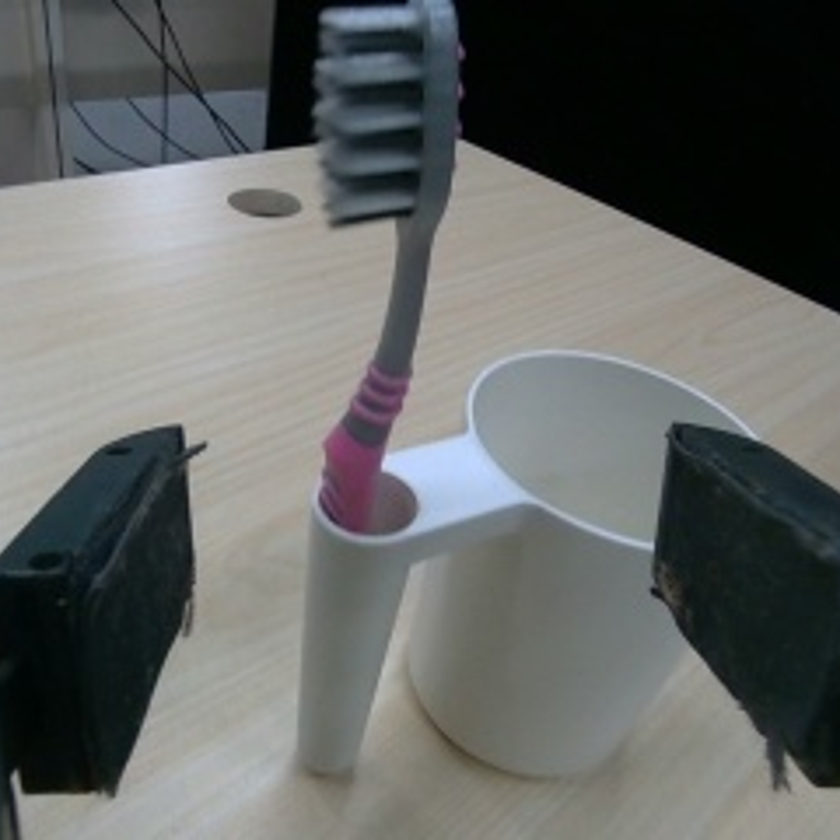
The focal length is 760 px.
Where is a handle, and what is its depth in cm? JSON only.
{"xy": [453, 502], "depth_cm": 15.4}
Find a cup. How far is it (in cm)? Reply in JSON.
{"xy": [519, 502], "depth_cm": 15.7}
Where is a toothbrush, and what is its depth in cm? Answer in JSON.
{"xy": [390, 43], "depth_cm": 9.4}
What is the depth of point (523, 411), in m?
0.211
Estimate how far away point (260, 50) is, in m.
1.731
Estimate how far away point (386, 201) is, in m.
0.102
